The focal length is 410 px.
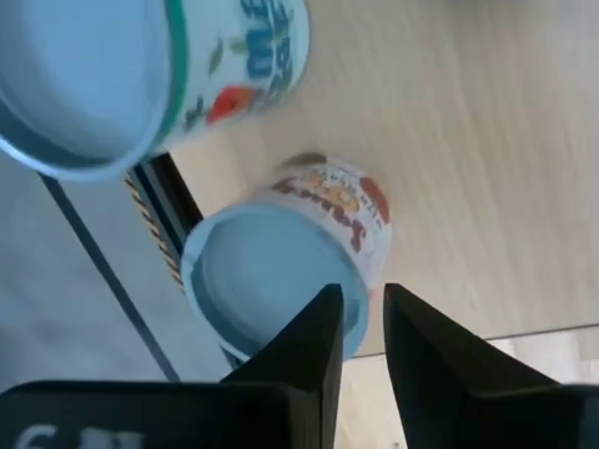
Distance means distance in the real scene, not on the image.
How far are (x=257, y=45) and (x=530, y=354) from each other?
183 millimetres

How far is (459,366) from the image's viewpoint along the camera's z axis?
0.062m

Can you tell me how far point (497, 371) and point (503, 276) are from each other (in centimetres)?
11.3

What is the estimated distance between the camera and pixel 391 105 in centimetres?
14.9

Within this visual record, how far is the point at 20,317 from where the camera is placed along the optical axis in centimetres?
170.6

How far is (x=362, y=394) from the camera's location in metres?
0.248

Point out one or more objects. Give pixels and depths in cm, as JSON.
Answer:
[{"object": "green labelled can", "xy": [82, 75], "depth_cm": 9.5}, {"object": "orange-red labelled can", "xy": [270, 268], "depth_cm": 13.7}]

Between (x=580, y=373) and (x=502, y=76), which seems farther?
(x=580, y=373)

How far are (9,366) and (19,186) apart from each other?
100.8cm

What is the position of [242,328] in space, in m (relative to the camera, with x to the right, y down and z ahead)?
(-0.021, 0.038, 0.150)

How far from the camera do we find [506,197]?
0.147m

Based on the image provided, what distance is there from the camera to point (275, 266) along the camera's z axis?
0.136m

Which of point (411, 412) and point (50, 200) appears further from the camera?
point (50, 200)

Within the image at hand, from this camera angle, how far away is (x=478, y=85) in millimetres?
136

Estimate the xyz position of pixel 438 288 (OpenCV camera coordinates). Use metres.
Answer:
(0.061, 0.028, 0.172)

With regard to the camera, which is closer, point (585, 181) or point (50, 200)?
point (585, 181)

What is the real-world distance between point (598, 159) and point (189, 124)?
133 millimetres

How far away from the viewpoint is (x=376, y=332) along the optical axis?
0.688 feet
